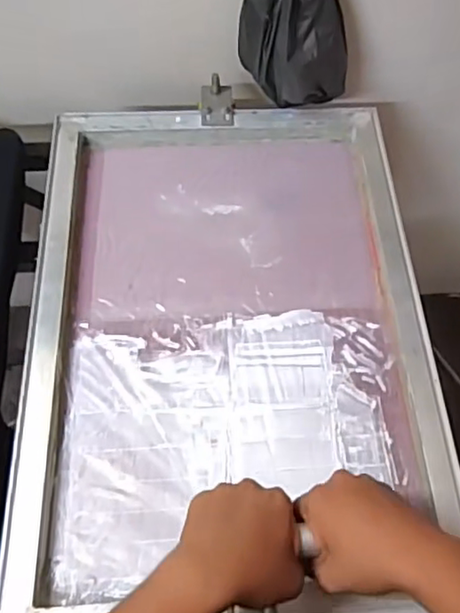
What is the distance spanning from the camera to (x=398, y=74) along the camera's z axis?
1.222 meters

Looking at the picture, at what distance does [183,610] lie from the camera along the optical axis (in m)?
0.412

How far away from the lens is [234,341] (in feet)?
2.376

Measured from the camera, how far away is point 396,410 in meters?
0.678

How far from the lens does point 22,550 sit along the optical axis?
600mm

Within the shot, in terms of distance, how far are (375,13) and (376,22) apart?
16 millimetres

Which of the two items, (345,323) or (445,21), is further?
(445,21)

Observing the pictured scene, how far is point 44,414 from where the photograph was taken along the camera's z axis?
66.0 cm

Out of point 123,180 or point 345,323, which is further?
point 123,180

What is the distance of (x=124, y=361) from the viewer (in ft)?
2.325

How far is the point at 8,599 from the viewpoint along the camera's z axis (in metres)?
0.577

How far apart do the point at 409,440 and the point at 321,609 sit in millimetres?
197

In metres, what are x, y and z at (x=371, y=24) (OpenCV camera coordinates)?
(0.282, -0.564, 1.168)

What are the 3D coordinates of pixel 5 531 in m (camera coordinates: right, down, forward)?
(-0.217, 0.219, 0.605)

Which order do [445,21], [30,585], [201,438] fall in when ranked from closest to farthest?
[30,585], [201,438], [445,21]

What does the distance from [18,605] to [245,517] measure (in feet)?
0.844

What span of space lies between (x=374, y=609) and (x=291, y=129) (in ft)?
2.015

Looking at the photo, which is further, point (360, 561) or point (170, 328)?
point (170, 328)

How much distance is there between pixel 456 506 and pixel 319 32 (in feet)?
2.002

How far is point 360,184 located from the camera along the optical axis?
828 millimetres

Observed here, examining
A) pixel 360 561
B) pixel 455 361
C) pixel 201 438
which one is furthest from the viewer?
pixel 455 361

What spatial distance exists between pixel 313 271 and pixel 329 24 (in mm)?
336

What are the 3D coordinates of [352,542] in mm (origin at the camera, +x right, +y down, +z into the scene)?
(96, 184, 469)
